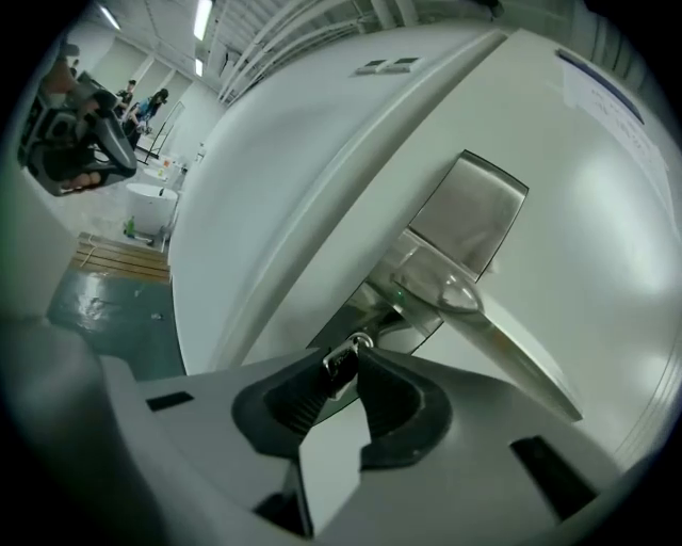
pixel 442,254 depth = 11 cm
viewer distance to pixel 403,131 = 18 cm
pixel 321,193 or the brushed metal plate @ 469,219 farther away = pixel 321,193
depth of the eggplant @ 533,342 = not in frame
